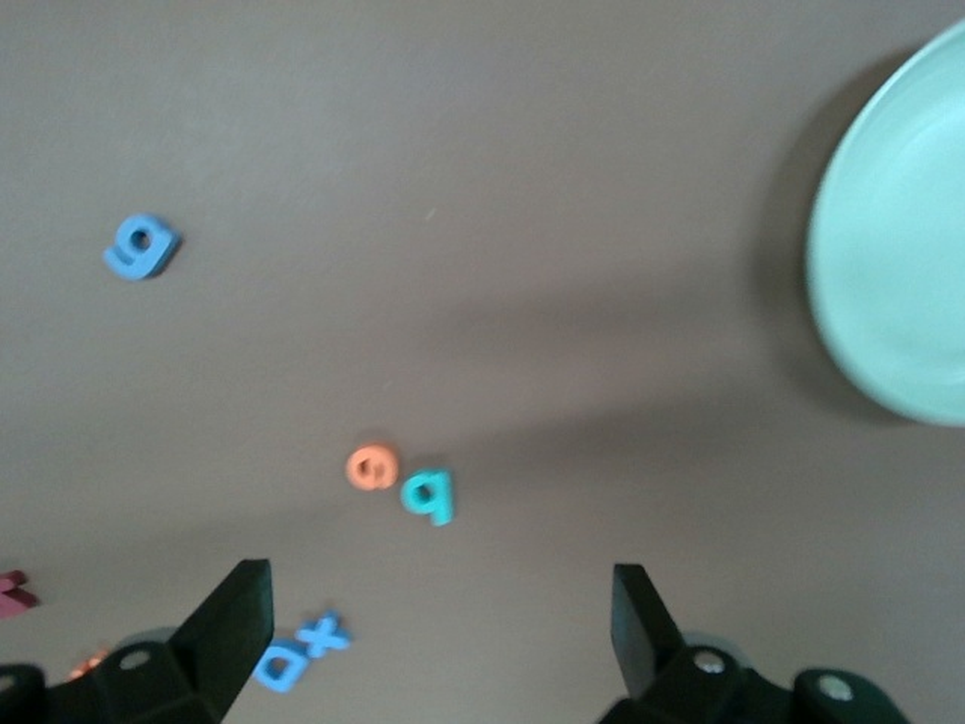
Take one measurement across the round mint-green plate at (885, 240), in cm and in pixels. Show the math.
True span ≈ 15.6 cm
Edges: (885, 83), (885, 406)
Span in the image = 406 − 83 = 323 px
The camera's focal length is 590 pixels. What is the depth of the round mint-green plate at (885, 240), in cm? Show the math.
Depth = focal length × true span / span in the image = 590 × 15.6 / 323 = 28.5 cm
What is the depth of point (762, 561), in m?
0.349
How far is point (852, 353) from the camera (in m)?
0.295
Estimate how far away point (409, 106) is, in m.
0.283
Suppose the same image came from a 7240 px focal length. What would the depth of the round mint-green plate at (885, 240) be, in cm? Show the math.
Depth = focal length × true span / span in the image = 7240 × 15.6 / 323 = 349.7 cm
